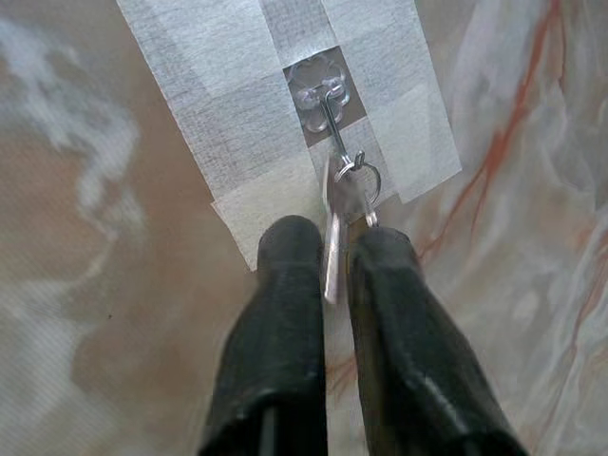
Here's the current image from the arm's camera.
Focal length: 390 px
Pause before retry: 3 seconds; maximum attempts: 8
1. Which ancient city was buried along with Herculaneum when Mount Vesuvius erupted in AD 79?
Pompeii
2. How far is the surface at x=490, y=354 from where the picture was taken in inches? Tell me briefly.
The camera is 8.9 inches from the surface at x=490, y=354.
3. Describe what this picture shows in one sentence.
Black gripper fingers are near a shiny metal key on a ring, which hangs from a clear hook surrounded by whitish tape on a marbled surface.
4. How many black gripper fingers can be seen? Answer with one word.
Two
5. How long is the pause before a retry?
3 seconds
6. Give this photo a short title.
Gripper reaching for a hanging key
